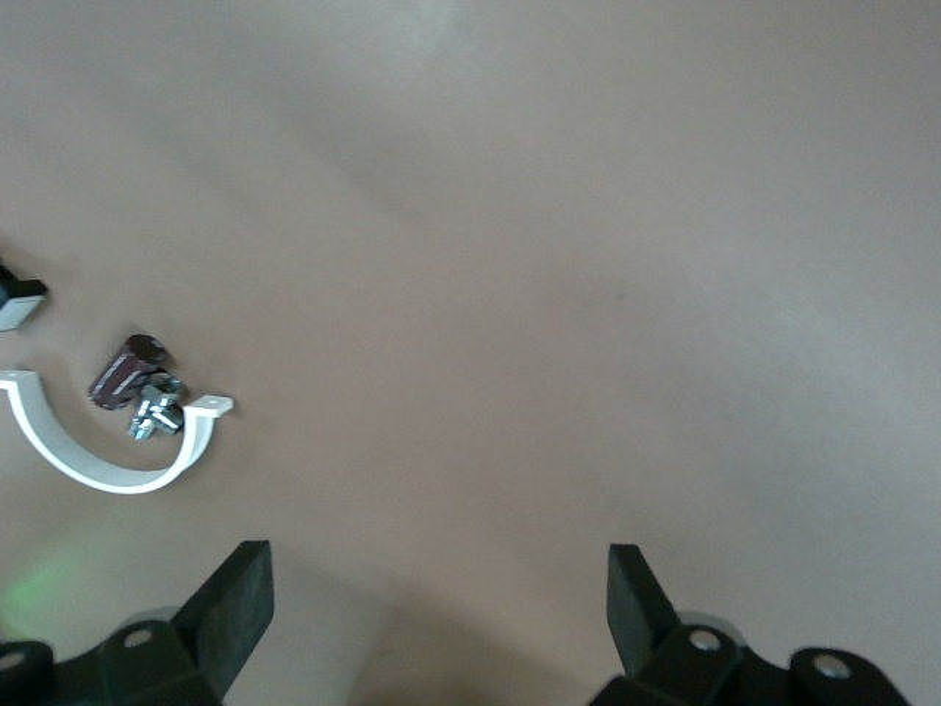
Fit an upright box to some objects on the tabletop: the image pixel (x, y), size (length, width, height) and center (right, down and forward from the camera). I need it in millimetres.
dark brown cylindrical capacitor: [140, 356]; [63, 30, 27]; [-263, 16, 441] mm
silver metal connector: [159, 409]; [60, 37, 19]; [-244, 46, 453] mm

